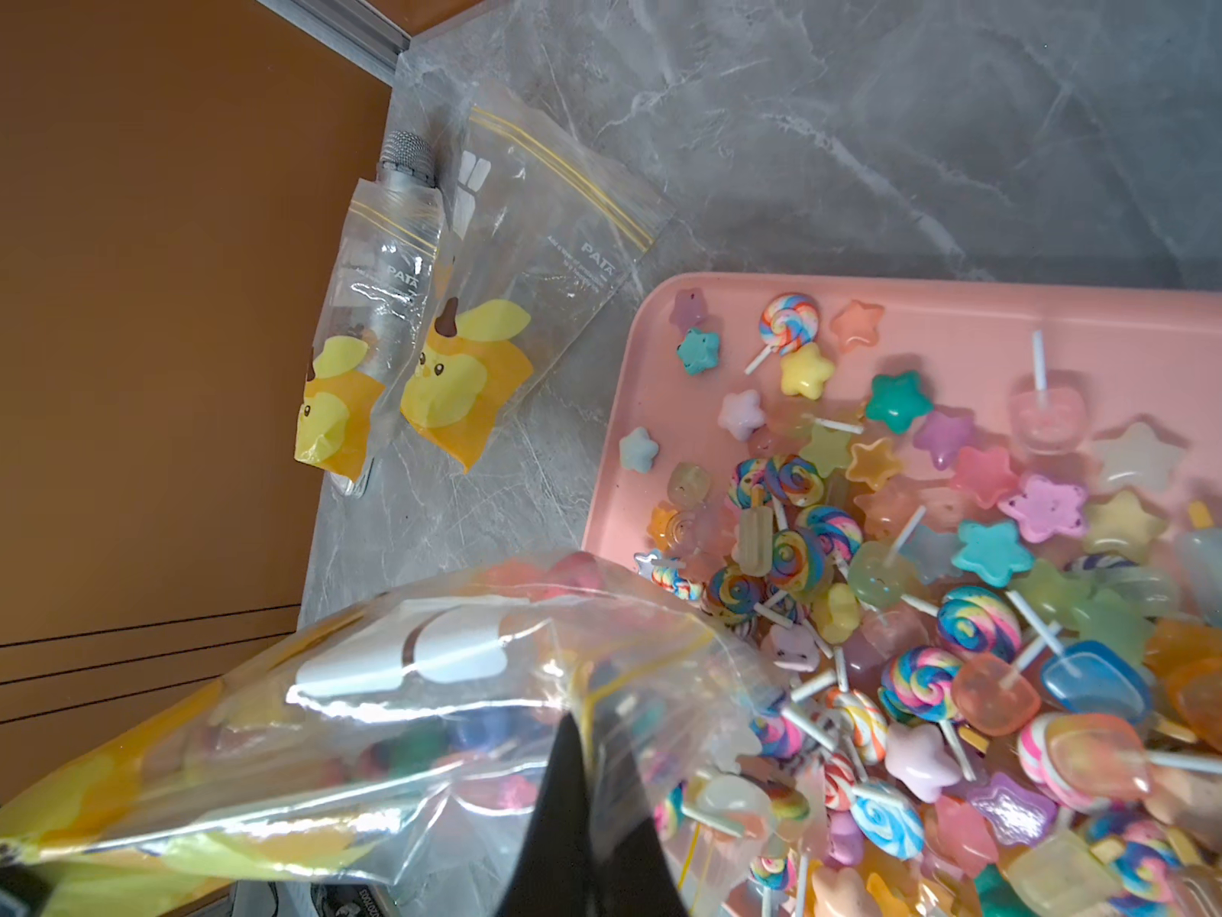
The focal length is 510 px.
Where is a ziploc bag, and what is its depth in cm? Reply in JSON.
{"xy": [559, 221], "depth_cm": 31.3}
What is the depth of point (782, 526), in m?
0.218
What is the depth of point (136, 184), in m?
0.443
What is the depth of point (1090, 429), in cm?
17.4
